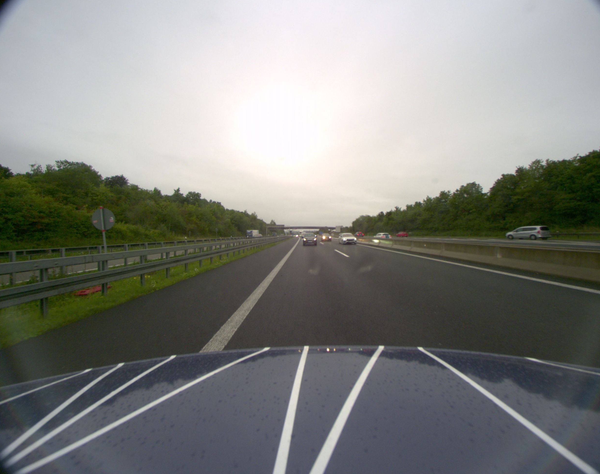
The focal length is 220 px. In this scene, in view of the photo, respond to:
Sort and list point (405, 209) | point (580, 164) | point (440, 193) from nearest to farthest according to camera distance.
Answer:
1. point (580, 164)
2. point (440, 193)
3. point (405, 209)

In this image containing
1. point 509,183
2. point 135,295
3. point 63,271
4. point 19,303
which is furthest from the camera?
point 509,183

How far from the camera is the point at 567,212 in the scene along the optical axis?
2997 cm

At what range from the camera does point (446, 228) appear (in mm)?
53525

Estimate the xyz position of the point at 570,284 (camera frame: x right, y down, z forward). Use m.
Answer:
(7.55, 1.32, 5.91)

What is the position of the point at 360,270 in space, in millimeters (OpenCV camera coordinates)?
(2673, 1444, 9566)

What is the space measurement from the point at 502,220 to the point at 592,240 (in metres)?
16.0

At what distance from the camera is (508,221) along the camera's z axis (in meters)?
38.5

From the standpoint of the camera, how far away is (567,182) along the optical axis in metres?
31.1

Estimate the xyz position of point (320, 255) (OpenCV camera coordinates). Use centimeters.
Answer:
(159, 136, 1638)

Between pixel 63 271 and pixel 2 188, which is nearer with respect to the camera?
pixel 63 271

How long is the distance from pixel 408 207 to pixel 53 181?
93.8 metres

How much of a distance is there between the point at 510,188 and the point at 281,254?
4902cm

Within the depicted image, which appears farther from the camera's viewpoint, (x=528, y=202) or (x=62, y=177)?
(x=62, y=177)

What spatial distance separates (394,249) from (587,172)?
35636 mm

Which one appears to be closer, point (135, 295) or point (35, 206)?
point (135, 295)

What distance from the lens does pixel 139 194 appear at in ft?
199

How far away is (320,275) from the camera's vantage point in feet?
28.8

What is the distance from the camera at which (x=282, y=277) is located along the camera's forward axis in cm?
862

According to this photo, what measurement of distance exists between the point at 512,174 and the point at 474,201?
14959mm

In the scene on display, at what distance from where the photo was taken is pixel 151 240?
30.8 metres

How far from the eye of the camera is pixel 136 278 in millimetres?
6613

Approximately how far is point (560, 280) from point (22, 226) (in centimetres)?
3199
